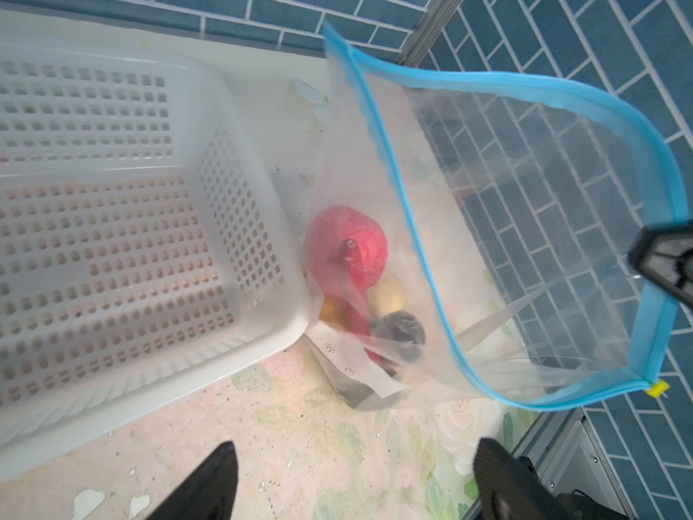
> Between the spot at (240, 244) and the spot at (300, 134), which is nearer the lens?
The spot at (240, 244).
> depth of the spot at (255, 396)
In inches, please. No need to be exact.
Around 12 inches.
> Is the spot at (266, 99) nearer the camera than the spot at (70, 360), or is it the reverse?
The spot at (70, 360).
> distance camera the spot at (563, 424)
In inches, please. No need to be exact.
Around 21 inches.
